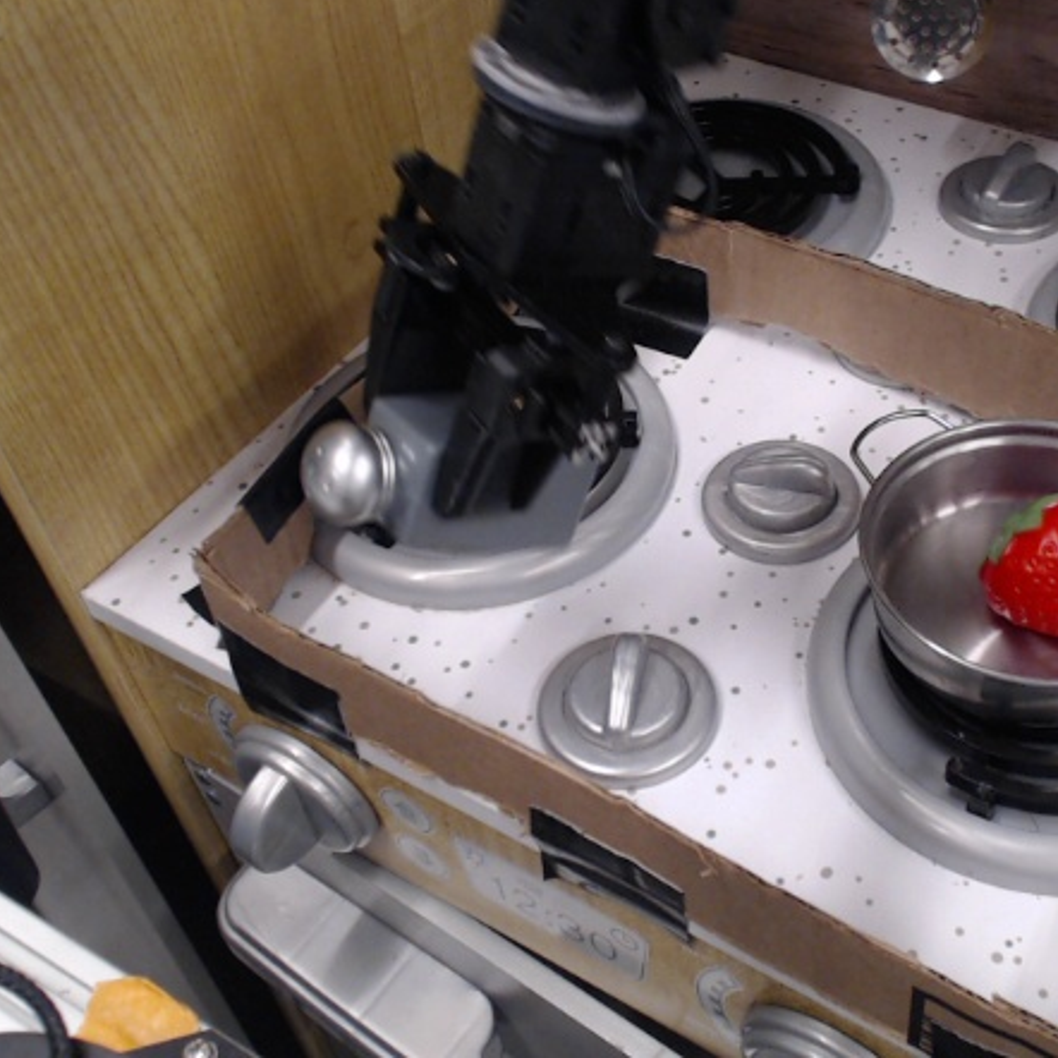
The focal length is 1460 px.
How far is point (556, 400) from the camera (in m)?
0.34
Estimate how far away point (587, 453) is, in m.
0.34
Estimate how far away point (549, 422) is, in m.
0.34
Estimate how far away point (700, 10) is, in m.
0.33
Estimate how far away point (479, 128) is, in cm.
33.8
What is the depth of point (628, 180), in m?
0.34
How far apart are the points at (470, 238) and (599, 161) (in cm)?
3.7
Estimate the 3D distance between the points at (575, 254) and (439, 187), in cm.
4.7
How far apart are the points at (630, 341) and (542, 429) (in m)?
0.03
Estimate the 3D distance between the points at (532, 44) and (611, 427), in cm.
8.7
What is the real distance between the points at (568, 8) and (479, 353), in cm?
8.9
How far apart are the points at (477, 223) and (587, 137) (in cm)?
3.5
